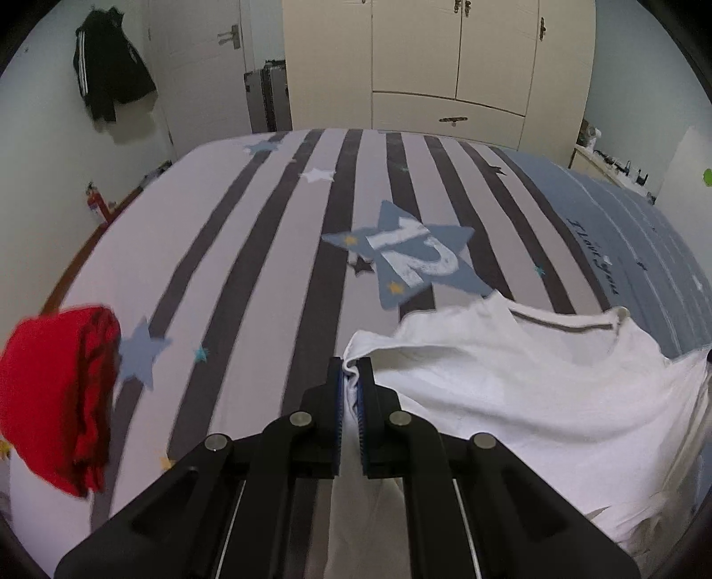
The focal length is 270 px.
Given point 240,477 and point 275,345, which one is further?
point 275,345

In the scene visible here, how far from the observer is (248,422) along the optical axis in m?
0.212

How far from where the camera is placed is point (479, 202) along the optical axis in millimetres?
416

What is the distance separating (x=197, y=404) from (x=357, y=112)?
1.199 metres

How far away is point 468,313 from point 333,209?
0.248 meters

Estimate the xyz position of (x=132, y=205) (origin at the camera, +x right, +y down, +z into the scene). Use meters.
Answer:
(-0.533, -0.220, 0.493)

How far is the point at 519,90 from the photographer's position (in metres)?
0.797

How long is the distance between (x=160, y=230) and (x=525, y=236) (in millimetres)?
624

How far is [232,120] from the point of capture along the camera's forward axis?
147.7 cm

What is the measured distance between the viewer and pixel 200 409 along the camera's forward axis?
0.710 feet

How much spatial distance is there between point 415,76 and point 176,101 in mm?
1669

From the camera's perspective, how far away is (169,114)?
4.538 ft

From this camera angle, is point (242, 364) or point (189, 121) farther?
point (189, 121)

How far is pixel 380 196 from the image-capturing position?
41.9 cm

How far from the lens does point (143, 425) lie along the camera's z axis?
0.650ft

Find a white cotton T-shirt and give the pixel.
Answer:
[534,401]

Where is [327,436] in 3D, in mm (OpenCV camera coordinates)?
(-6, 44, 76)

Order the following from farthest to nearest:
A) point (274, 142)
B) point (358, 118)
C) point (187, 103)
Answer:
point (187, 103) → point (358, 118) → point (274, 142)
